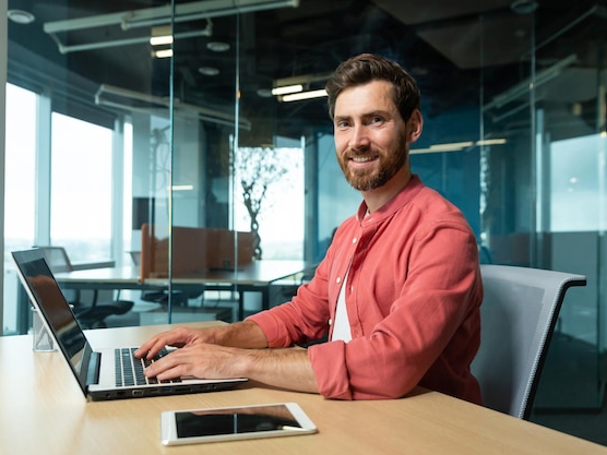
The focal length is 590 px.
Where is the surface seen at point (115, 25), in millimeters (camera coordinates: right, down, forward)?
(-1218, -1306, 3840)

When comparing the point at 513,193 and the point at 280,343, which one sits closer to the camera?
the point at 280,343

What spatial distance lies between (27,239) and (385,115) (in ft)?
10.7

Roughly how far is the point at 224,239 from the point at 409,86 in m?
2.26

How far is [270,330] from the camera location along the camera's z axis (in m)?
1.39

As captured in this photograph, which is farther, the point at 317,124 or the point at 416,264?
the point at 317,124

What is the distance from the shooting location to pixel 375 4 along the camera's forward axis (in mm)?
3897

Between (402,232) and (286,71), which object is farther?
(286,71)

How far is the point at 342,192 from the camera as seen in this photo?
3773mm

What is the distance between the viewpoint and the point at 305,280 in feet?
12.2

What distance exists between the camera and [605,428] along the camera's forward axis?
3105 millimetres

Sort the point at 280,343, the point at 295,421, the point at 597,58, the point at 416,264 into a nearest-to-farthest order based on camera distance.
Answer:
1. the point at 295,421
2. the point at 416,264
3. the point at 280,343
4. the point at 597,58

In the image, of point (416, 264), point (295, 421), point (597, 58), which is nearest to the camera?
point (295, 421)

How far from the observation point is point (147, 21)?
12.2 feet

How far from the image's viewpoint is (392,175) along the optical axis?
1.38 metres

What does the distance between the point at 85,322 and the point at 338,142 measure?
3.02m

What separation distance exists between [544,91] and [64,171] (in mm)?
3051

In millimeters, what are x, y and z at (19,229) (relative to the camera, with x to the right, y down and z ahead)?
(-1858, 14, 3886)

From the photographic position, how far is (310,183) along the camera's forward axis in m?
3.72

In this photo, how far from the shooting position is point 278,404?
34.8 inches

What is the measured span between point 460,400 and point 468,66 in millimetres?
3237

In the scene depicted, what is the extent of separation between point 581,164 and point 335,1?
186cm

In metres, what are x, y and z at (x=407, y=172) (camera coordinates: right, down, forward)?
(0.25, -0.13, 1.42)
